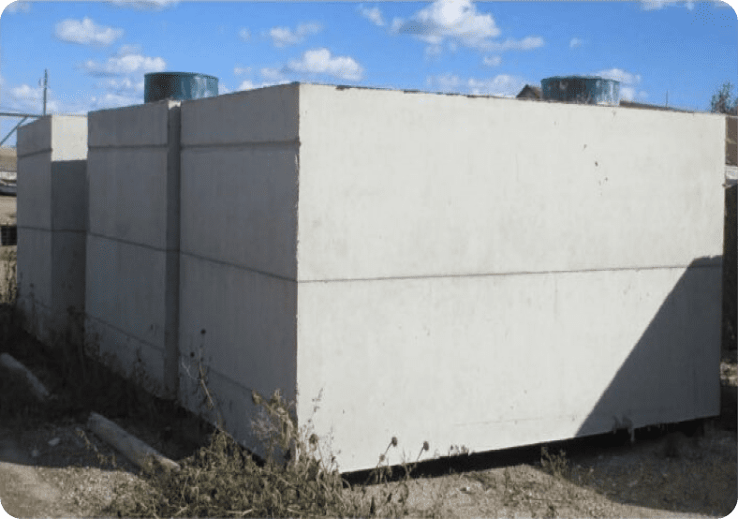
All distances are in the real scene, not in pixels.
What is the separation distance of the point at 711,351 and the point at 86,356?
20.0 feet

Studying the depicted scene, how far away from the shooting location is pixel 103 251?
9.45 meters

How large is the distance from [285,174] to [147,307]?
288 centimetres

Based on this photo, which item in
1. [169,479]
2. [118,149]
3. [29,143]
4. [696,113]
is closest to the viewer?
[169,479]

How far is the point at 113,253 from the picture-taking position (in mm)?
9125

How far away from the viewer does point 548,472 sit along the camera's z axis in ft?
21.5

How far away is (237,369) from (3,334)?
549cm

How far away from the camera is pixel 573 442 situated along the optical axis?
7262 millimetres

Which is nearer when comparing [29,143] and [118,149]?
[118,149]

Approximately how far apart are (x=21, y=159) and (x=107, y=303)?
406cm

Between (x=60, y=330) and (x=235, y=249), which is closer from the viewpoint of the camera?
(x=235, y=249)

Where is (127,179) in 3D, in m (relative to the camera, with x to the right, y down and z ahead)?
(-2.29, -0.76, 8.68)

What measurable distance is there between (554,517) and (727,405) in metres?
3.20

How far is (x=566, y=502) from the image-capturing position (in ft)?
19.5

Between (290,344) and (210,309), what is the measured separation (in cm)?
145

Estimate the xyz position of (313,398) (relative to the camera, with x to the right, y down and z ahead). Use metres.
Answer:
(-0.36, 0.89, 5.86)

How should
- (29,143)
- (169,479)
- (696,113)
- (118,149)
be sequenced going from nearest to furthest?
(169,479)
(696,113)
(118,149)
(29,143)

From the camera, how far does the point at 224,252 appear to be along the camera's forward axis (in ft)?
22.5

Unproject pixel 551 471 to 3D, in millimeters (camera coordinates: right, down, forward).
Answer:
(1306, 1521, 6562)

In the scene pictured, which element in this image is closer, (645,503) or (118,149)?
(645,503)

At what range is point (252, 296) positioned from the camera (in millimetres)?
6387

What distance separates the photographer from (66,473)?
646 cm

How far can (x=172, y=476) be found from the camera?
5816 millimetres
